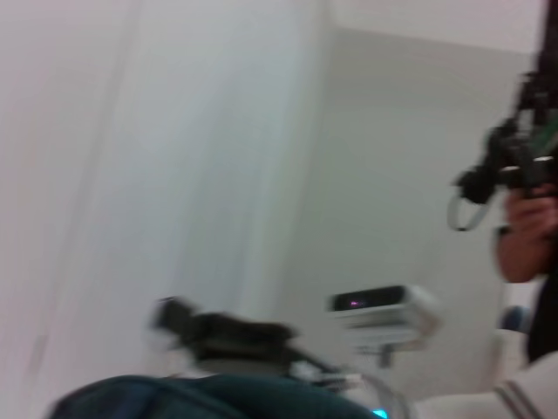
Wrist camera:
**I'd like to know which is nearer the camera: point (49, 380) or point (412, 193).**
Point (49, 380).

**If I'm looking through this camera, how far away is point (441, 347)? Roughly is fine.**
1.5 m.

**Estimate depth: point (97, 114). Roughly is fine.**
0.6 m.

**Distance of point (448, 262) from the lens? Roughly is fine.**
1.5 m.

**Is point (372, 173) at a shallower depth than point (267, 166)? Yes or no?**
No.

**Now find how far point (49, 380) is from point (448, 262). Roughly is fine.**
1.2 m.

